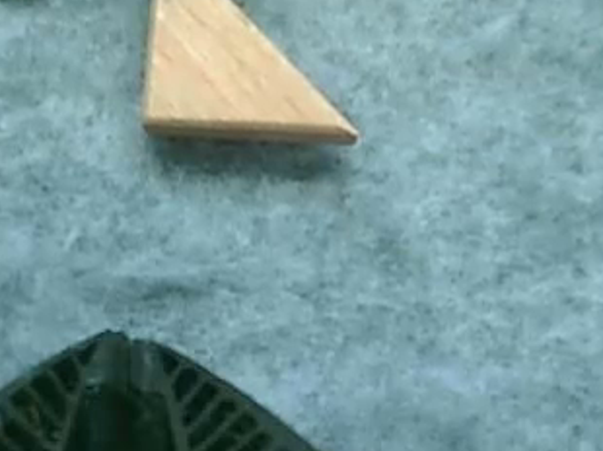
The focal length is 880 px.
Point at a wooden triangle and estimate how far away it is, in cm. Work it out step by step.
Location: (222, 80)
Endpoints: (156, 133), (261, 32)
Apparent size = √((261 - 156)² + (133 - 32)²) = 146 px
Actual size ≈ 2.4 cm
Distance from the camera = focal length × actual size / apparent size = 880 × 2.4 / 146 = 14.5 cm
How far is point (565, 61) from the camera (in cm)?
15.4
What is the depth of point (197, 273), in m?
0.147
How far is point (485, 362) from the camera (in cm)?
14.3
